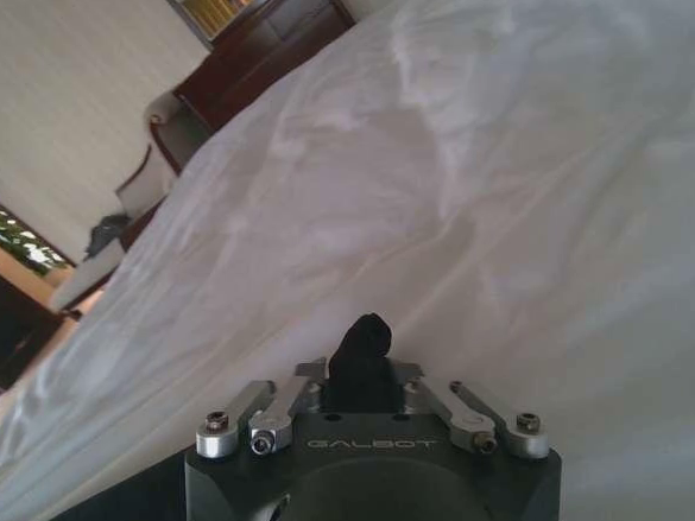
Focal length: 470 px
What's the range from the camera to point [68, 236]?
158.9 inches
How far do you reckon point [93, 229] is from point [68, 236]?
19.5 inches
Point [478, 446] — depth?
4.8 inches
